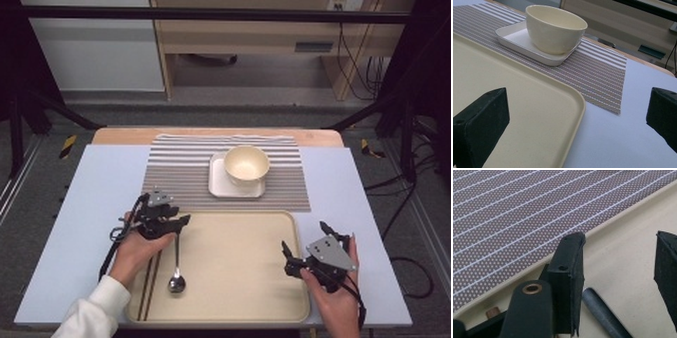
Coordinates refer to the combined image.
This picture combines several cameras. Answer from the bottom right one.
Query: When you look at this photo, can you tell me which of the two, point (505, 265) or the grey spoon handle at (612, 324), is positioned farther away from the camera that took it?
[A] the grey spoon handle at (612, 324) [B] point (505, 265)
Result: [B]
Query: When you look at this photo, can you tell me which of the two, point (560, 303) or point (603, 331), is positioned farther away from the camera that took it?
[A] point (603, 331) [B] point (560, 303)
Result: [A]
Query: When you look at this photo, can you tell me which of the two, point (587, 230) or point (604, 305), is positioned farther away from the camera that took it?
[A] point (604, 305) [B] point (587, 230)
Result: [B]
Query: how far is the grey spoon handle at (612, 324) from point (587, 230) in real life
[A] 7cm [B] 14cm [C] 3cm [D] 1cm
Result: [A]
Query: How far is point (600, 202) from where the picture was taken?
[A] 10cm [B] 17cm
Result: [B]
